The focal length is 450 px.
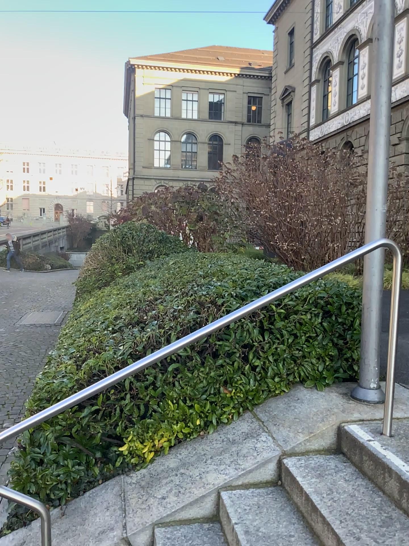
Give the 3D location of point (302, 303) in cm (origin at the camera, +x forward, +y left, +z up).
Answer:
(309, -67, -24)

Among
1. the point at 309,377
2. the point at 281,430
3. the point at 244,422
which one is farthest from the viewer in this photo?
the point at 309,377

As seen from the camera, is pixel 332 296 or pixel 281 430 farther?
pixel 332 296

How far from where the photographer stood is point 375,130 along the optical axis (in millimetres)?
2625

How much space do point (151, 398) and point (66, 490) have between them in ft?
2.44

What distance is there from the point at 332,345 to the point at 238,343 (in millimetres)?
702

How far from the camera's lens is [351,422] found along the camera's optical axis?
240cm

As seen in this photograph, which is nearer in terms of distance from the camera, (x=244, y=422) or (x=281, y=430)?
(x=281, y=430)

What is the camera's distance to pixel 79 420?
2.89m

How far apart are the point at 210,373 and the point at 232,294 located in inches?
29.9

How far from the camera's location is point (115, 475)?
290cm

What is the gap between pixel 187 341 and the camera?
2441 mm

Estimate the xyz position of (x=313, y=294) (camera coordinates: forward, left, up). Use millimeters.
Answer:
(3135, -760, -189)

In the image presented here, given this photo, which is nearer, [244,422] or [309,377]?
[244,422]

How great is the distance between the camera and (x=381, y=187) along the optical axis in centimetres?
265

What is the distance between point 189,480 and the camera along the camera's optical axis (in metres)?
2.46

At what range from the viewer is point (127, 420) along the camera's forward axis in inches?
120

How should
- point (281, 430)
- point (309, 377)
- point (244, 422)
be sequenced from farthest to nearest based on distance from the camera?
point (309, 377), point (244, 422), point (281, 430)

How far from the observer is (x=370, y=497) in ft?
6.45

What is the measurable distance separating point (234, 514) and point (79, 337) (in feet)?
6.69

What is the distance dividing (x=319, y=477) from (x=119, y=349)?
1446 mm

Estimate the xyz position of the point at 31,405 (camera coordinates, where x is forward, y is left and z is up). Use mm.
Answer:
(2908, 1105, -888)

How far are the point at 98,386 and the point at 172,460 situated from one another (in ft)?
3.17
